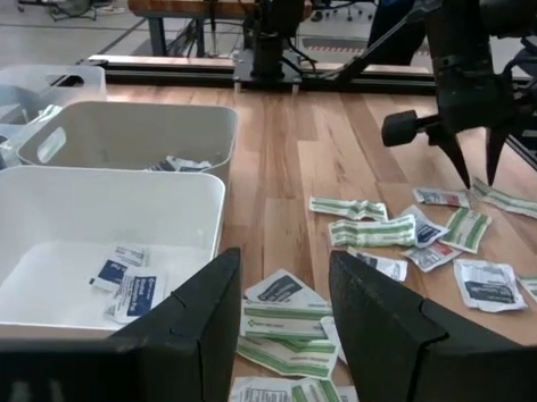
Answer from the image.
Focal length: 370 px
Operator: How much jaw opening does the small packet at 485,278 require? Roughly is fine.
Robot: about 50 mm
Operator: What distance is the dark blue label at 143,289 from the camera at? Roughly is fine.
Robot: about 296 mm
